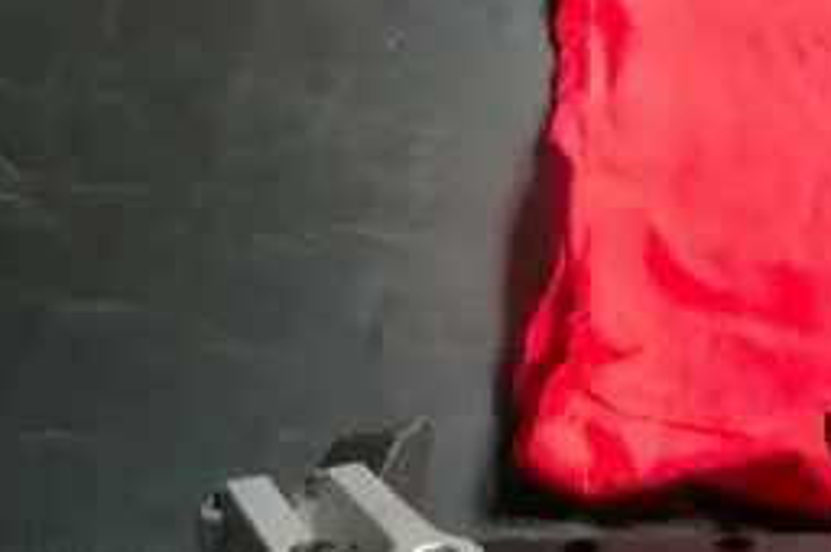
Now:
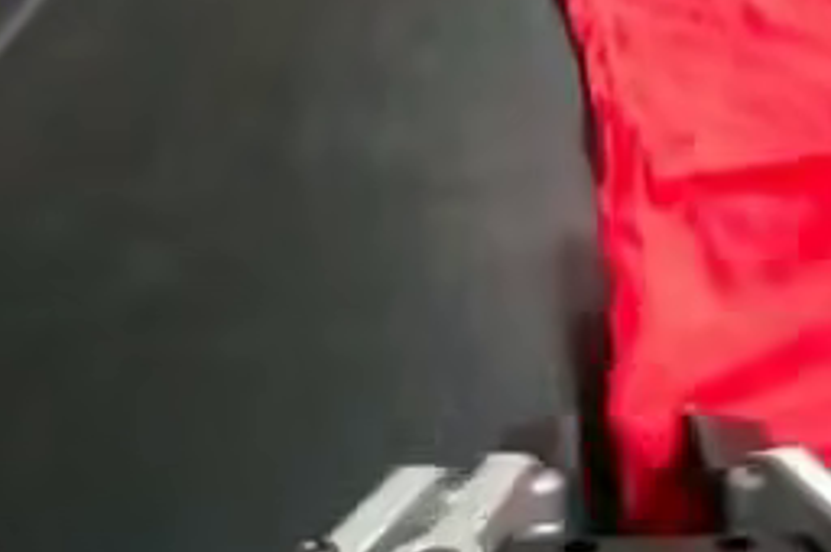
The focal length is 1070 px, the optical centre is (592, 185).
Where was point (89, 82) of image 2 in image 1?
out of view
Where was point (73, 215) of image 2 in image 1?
out of view
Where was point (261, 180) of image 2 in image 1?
[162, 116]
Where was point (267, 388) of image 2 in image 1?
[107, 371]
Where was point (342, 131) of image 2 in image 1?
[269, 87]
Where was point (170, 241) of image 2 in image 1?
[35, 158]
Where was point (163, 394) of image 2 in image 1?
out of view
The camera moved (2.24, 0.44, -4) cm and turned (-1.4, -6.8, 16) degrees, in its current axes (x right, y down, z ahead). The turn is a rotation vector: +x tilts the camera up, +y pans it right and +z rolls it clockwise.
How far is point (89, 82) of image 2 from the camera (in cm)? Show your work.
Same point in image 1: out of view, so can't triangulate
Estimated depth ≈ 41.5 cm
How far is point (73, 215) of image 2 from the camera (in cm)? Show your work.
Same point in image 1: out of view, so can't triangulate
Estimated depth ≈ 34.1 cm
